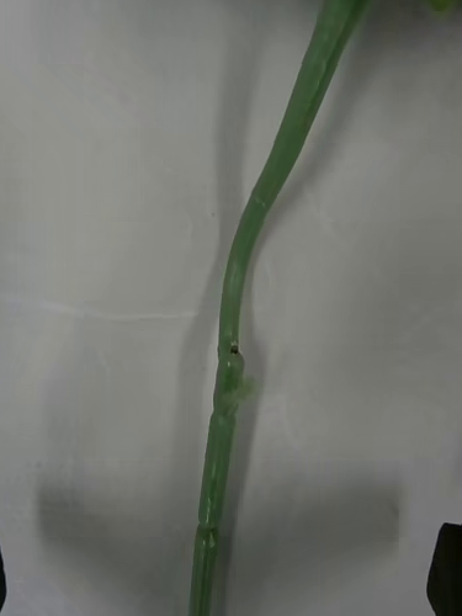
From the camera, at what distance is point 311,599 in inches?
5.03

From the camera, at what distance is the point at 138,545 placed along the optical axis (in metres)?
0.12

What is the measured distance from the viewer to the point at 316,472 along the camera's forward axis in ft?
0.39

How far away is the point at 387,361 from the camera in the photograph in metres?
0.11

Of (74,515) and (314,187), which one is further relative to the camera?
(74,515)

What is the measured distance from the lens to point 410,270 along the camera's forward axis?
0.343ft

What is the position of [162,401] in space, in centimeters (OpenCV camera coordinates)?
(-1.6, 2.2, 11.4)

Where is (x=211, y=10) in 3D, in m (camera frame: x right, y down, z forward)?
(-0.004, -0.058, 0.092)

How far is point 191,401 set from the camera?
0.373 ft

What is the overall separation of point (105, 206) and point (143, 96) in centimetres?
2.4

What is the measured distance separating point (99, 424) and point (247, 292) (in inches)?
1.89

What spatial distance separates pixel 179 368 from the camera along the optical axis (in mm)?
112

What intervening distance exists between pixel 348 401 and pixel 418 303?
27 millimetres

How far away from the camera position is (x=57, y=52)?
94mm

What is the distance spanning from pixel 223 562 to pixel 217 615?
1.8 cm
